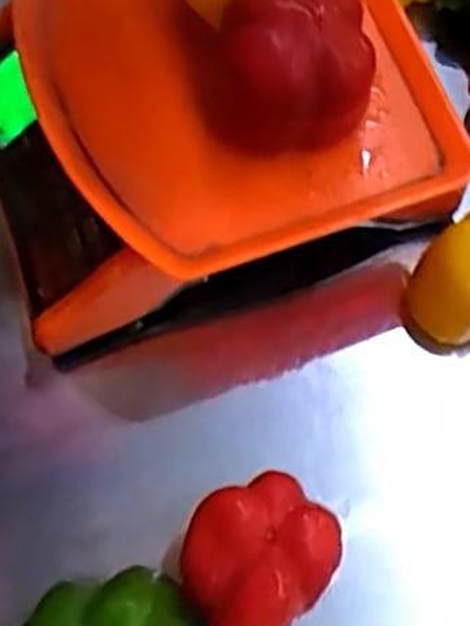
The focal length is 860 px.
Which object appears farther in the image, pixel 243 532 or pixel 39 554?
pixel 39 554

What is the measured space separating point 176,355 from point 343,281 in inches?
5.36

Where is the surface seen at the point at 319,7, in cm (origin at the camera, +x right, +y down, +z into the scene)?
(4.3, -15.4, 42.3)

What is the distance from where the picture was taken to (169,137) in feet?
1.63

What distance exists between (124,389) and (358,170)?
0.26m

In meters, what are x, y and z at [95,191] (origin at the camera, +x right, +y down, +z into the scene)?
(-0.075, -0.067, 0.477)

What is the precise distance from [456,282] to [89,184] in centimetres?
22.5

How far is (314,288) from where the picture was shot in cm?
62.2

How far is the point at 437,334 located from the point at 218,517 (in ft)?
0.62

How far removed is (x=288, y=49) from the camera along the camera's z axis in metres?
0.42

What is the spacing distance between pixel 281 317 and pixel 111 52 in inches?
8.71

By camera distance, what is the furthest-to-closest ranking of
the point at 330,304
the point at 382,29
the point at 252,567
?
1. the point at 330,304
2. the point at 382,29
3. the point at 252,567

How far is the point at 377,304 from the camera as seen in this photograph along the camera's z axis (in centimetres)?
61.3

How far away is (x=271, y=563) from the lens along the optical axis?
0.46 metres

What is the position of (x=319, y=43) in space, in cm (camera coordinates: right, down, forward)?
(4.2, -13.4, 41.6)

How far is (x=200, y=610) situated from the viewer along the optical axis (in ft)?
1.56

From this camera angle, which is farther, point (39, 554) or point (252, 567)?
point (39, 554)

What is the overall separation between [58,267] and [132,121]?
11.0 cm

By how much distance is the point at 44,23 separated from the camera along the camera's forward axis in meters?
0.53

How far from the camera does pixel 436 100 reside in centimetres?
48.5

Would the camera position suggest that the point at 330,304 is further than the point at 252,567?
Yes

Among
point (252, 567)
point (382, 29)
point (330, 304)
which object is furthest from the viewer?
point (330, 304)

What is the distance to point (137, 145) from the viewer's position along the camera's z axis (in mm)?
497
